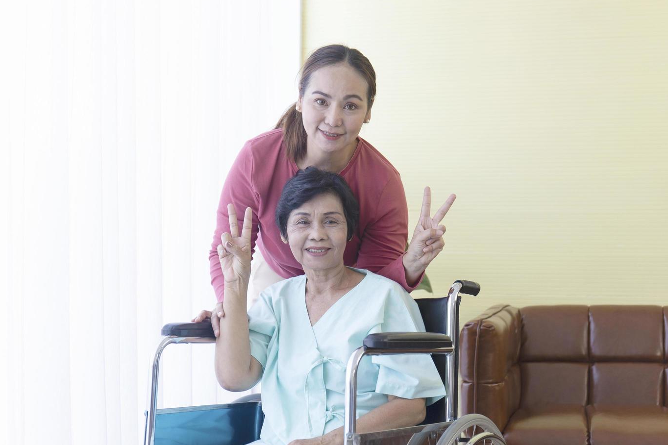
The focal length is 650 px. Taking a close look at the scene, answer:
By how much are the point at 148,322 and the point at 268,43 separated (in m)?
1.64

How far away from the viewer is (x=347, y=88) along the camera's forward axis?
5.28 ft

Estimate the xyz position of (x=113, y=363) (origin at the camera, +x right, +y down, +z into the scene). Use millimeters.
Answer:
(-616, 396, 1823)

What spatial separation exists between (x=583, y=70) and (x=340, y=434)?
8.29 ft

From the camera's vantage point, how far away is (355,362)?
118 cm

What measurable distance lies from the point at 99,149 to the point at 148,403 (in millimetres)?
736

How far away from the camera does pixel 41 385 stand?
1572mm

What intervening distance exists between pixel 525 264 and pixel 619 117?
2.78 ft

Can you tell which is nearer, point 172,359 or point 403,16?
point 172,359

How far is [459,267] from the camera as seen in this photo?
3285mm

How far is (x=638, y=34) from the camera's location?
10.5 ft

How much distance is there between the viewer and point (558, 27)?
3240mm

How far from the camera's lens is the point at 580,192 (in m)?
3.20

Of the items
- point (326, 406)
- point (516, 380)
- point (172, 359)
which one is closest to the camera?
point (326, 406)

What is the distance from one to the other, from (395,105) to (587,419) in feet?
5.64

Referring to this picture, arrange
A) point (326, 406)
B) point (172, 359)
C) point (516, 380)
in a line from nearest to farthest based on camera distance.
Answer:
point (326, 406) → point (172, 359) → point (516, 380)

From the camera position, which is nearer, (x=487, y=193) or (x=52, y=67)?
(x=52, y=67)

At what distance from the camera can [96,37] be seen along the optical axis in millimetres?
1795

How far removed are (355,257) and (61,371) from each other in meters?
0.81

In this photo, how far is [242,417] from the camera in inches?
63.2

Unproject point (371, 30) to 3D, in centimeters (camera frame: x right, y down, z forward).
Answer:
(19, -99, 339)

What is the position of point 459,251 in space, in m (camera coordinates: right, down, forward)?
(0.63, 0.14, 3.29)
